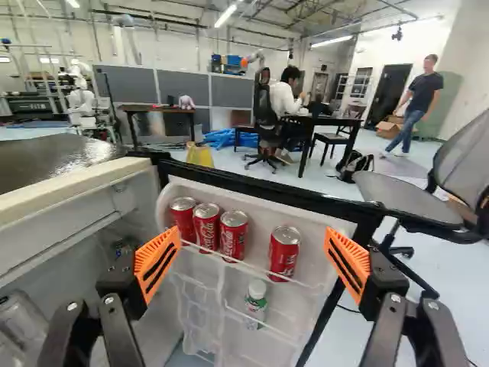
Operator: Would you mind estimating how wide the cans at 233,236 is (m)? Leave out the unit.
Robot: 0.052
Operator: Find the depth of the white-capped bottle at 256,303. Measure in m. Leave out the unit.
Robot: 0.410
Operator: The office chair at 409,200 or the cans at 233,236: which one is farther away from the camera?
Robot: office chair
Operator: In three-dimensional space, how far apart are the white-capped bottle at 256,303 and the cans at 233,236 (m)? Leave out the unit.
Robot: 0.183
